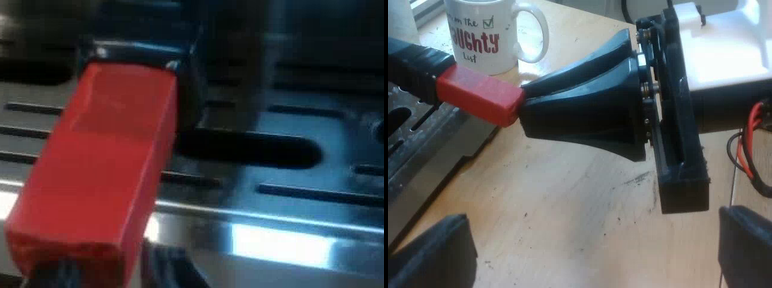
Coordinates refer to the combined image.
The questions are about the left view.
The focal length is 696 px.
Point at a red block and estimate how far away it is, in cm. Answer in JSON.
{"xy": [100, 163], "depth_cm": 13.3}
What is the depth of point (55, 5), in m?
0.343
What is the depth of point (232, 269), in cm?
24.0
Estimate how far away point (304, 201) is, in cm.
24.5
